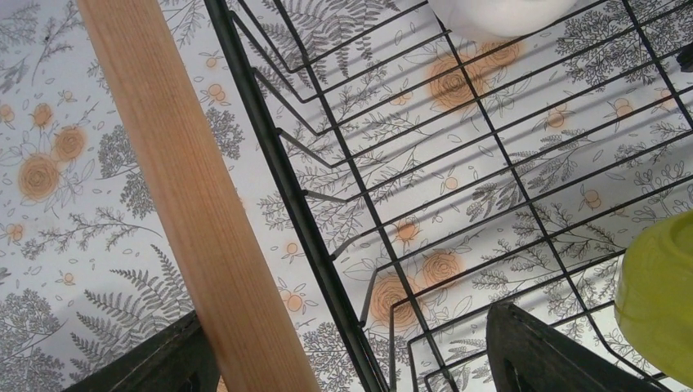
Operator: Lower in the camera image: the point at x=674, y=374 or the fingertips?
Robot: the point at x=674, y=374
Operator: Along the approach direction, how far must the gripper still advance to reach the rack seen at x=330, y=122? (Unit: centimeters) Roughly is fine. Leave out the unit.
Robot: 20
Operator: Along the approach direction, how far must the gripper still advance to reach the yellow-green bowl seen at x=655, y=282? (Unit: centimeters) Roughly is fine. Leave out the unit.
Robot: 7
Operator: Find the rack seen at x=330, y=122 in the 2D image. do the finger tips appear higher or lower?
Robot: lower
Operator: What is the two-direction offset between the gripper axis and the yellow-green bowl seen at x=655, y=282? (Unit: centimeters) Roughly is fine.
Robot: 15 right, then 4 down
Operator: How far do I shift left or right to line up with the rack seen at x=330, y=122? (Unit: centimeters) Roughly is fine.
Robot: 2 left
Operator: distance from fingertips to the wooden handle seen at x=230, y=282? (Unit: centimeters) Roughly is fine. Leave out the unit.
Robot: 4
